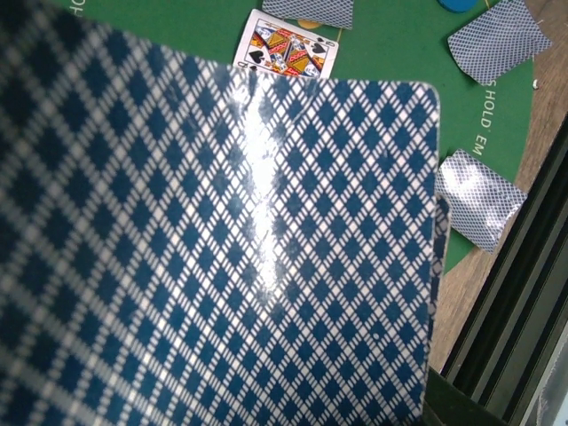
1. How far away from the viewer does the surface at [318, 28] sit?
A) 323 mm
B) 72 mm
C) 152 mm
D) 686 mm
A)
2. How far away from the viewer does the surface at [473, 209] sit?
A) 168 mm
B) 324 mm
B)
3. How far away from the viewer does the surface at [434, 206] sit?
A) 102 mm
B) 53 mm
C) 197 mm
B)
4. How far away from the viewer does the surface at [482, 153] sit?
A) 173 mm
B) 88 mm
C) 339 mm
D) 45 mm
C)
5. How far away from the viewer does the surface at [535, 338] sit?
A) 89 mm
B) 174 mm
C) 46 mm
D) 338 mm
D)
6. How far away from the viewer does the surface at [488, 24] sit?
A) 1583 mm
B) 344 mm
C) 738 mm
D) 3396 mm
B)
